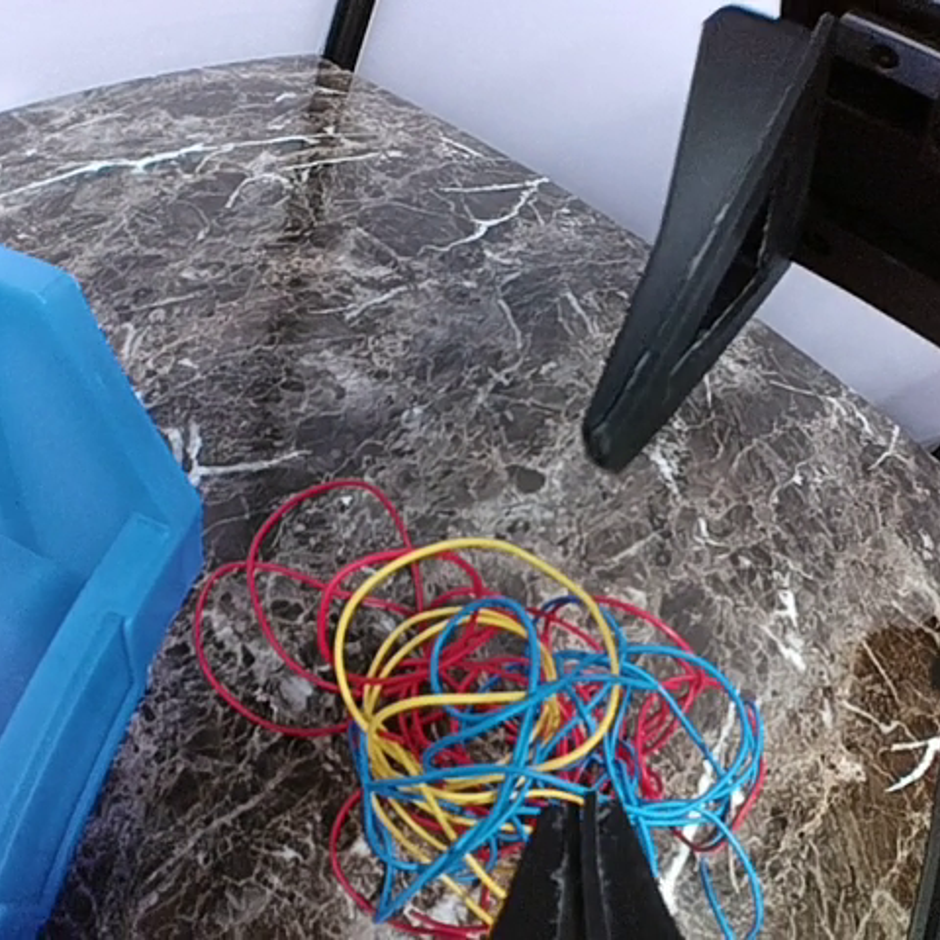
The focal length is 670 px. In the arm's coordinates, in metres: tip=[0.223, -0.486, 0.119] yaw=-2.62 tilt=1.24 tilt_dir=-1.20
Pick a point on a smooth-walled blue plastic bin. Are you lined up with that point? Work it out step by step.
Smooth-walled blue plastic bin: at (77, 504)
Spot straight below the gripper: (433, 906)
Error right in the picture: about -0.120 m
Error up in the picture: about 0.070 m
Picture right, in the arm's axes = (cos(yaw), sin(yaw)) = (cos(-2.62), sin(-2.62)) = (-0.867, -0.498)
Picture up, in the arm's axes = (-sin(yaw), cos(yaw)) = (0.498, -0.867)
Move = error right * picture right + error up * picture up = -0.120 * (-0.867, -0.498) + 0.070 * (0.498, -0.867) = (0.139, -0.001) m
Goal = tip + move = (0.223, -0.486) + (0.139, -0.001) = (0.362, -0.487) m
Distance to move = sqrt(0.139^2 + (-0.001)^2) = 0.139 m
Lined up (within 0.02 m)? 0.139 >= 0.02, so no
